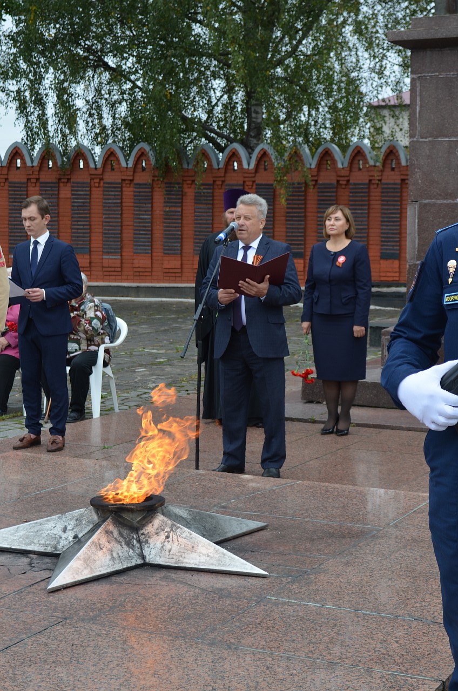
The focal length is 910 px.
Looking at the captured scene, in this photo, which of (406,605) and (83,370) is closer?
(406,605)

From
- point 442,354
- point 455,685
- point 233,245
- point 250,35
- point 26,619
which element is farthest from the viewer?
point 250,35

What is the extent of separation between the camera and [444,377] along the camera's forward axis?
7.32 ft

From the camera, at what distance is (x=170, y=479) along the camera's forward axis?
582 centimetres

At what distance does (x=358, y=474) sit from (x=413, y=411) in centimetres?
423

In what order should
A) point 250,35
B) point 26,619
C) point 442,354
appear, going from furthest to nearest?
1. point 250,35
2. point 442,354
3. point 26,619

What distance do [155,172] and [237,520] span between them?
2034 centimetres

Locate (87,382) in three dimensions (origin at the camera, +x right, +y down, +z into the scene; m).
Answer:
(-1.36, 0.36, 8.71)

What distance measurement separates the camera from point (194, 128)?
76.6 feet

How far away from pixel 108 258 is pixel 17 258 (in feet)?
58.4

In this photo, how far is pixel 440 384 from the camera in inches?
88.1

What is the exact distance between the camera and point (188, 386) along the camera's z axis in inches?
412

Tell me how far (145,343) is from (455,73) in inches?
303

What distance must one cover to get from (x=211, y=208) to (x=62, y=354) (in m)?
17.2

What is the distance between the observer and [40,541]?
14.2ft

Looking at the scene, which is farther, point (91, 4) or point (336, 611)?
point (91, 4)

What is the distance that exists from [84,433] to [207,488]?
2.39 metres

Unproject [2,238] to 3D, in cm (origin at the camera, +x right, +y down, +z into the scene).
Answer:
(-639, -303, 2564)

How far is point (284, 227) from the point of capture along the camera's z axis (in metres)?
23.4

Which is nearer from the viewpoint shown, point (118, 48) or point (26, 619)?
point (26, 619)

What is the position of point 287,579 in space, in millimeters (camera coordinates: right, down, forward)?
(253, 1020, 3951)

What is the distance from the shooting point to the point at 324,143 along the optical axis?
901 inches

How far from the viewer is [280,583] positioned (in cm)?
389
